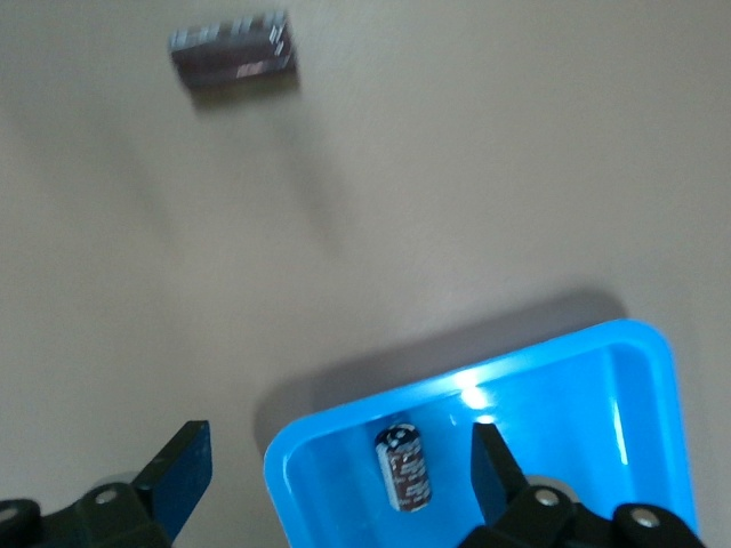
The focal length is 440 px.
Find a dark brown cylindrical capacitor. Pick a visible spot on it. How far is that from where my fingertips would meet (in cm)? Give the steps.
Where the fingertips would meet: pixel (341, 446), depth ≈ 16.4 cm
Dark brown cylindrical capacitor: pixel (400, 451), depth ≈ 27.1 cm
Ahead = object depth - fingertip depth = 27.1 - 16.4 = 10.7 cm
Right of the fingertips ≈ 2.9 cm
Down from the fingertips ≈ 4.4 cm
Straight-line distance = √(ahead² + right² + down²) = √(10.7² + 2.9² + 4.4²) = 11.9 cm
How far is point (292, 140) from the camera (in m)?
0.260
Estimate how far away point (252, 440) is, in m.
0.295
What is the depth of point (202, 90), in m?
0.250
